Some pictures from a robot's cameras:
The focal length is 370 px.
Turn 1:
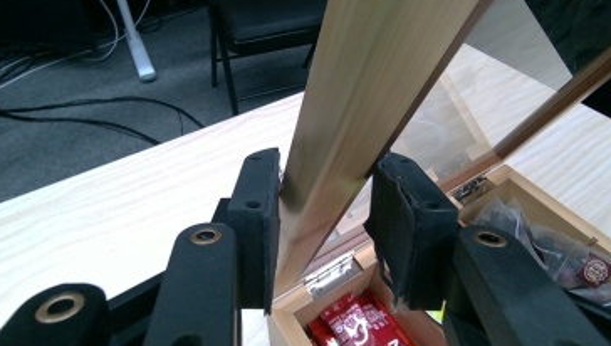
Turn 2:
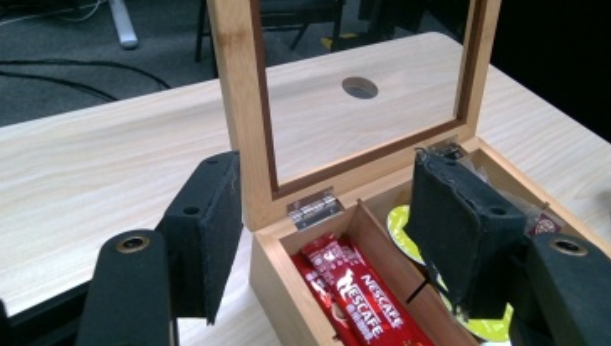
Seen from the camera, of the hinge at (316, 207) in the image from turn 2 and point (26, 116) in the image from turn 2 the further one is point (26, 116) in the image from turn 2.
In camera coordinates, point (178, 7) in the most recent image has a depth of 182 cm.
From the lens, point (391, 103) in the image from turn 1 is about 7 cm away.
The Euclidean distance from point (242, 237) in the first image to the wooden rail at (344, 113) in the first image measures 3 cm.
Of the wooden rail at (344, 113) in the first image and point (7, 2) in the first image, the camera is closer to the wooden rail at (344, 113) in the first image.
